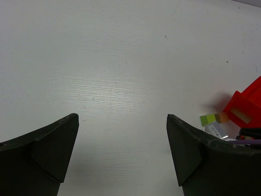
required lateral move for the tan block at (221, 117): right
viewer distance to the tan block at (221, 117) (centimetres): 42.4
